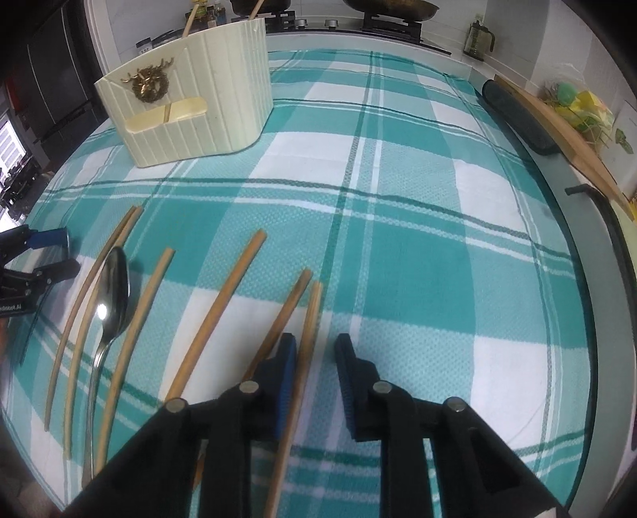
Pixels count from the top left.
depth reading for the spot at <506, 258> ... 5.8 inches
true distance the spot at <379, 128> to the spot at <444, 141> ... 3.0 inches
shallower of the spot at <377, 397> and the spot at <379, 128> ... The spot at <377, 397>
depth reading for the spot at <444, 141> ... 8.4 inches
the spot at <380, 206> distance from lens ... 6.5 inches
